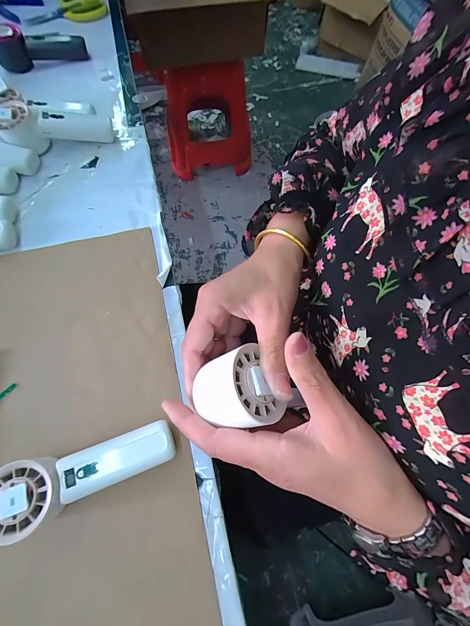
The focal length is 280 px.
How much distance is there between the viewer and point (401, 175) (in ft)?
0.580

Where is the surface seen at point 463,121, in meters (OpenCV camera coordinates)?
(0.129, -0.109, 0.157)

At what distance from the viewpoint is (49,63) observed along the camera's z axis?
51.2 cm

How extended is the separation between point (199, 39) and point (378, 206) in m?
0.933

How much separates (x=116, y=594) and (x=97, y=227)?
0.401 meters

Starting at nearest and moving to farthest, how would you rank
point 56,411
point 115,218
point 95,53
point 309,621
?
point 56,411
point 115,218
point 95,53
point 309,621

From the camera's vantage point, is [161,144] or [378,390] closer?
[378,390]

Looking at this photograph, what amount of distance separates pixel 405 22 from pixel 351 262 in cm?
160.9

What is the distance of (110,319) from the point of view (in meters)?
0.345

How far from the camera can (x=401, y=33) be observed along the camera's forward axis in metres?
1.146

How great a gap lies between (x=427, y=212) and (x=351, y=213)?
0.054 metres

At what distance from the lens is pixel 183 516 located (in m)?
0.289

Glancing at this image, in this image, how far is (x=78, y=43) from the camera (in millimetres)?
516

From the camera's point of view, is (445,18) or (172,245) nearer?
(445,18)

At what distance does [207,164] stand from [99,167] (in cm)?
99.2

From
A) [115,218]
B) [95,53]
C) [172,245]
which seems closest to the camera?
[115,218]

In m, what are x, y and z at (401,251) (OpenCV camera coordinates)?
(0.110, -0.042, 0.189)

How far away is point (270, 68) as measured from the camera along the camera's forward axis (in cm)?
167.9

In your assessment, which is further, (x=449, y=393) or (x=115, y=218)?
(x=115, y=218)

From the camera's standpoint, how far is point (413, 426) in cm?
17.2

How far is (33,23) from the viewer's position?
58.0cm

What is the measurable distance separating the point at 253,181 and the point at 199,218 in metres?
0.331

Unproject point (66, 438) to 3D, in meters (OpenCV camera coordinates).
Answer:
(-0.175, 0.129, 0.302)
